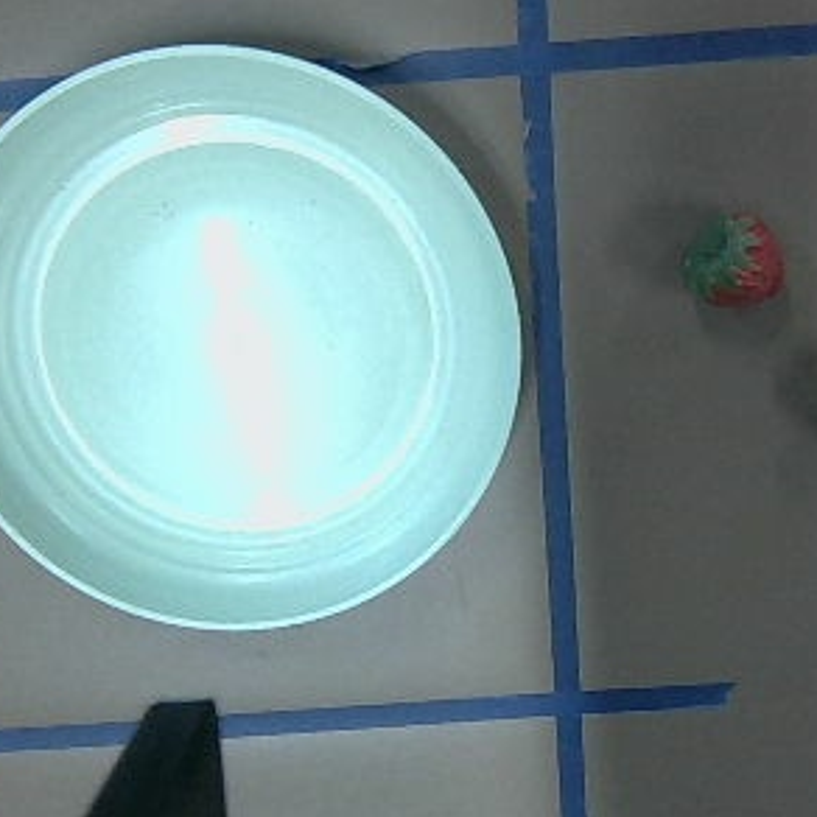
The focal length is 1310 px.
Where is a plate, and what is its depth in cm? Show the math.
Location: (225, 323)
Edge pixels: (221, 48), (221, 625)
Span in the image = 625 - 48 = 577 px
True span ~ 19.6 cm
Depth = focal length * true span / span in the image = 1310 * 19.6 / 577 = 44.5 cm
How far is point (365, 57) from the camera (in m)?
0.429
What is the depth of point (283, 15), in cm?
42.5
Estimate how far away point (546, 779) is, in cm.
50.8
